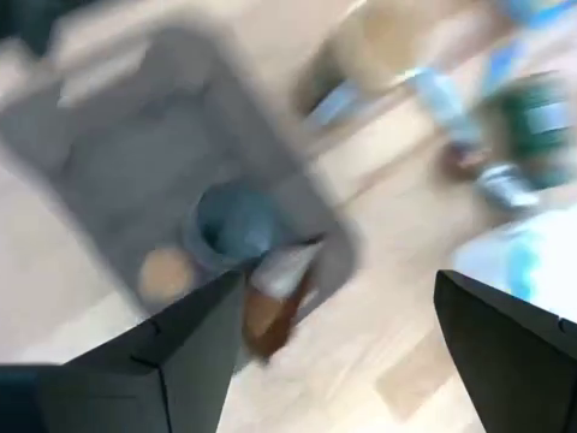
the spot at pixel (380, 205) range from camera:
0.346 m
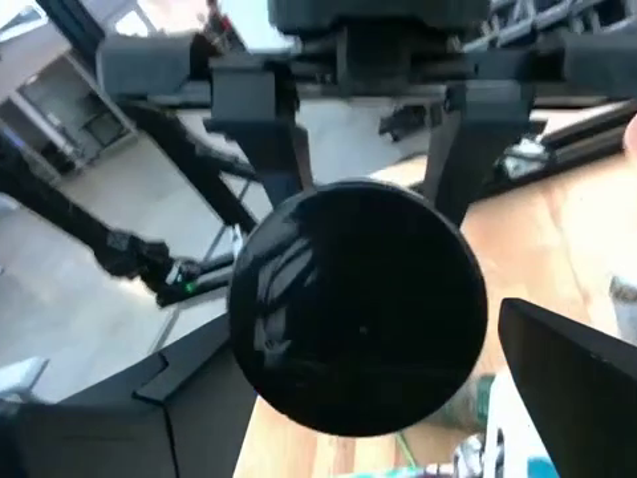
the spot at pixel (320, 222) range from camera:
0.077 m
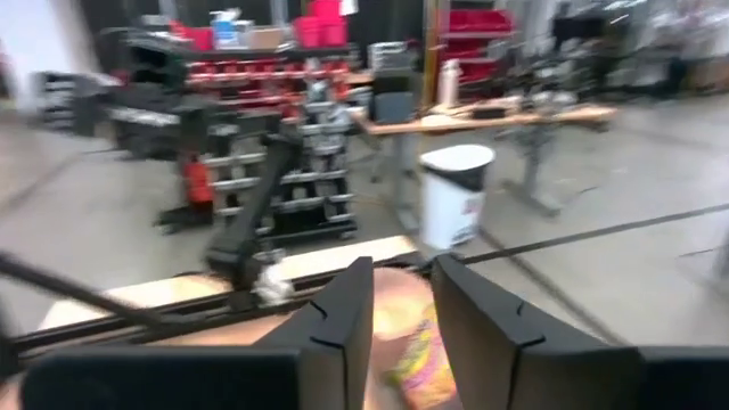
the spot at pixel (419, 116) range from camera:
2.385 m
